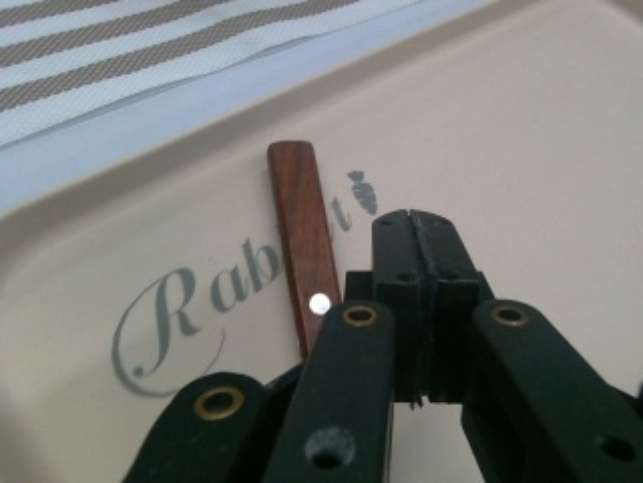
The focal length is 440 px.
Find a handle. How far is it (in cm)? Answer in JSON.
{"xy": [300, 220], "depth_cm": 13.7}
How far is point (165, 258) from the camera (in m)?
0.132
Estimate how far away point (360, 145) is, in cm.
17.2
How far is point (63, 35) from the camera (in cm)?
17.4
